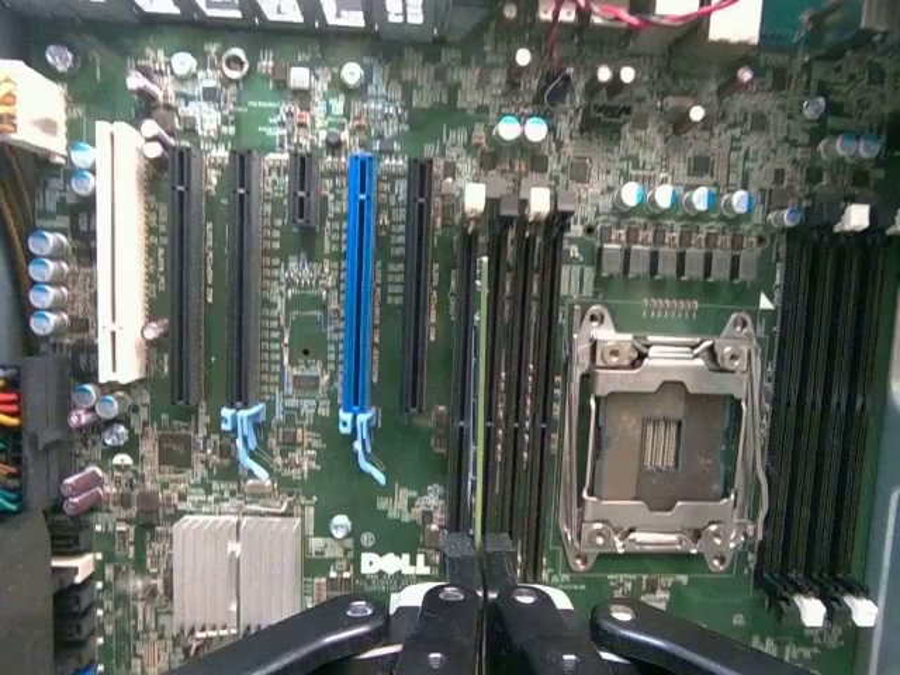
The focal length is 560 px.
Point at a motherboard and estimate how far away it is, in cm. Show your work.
Position in the image: (542, 277)
Edge pixels: (34, 337), (889, 339)
Apparent size = sqrt((889 - 34)^2 + (339 - 337)^2) = 855 px
Physical size: about 32.4 cm
Depth = focal length * physical size / apparent size = 560 * 32.4 / 855 = 21.2 cm
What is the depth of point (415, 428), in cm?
21.0
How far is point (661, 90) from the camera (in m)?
0.203
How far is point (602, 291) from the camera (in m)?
0.209
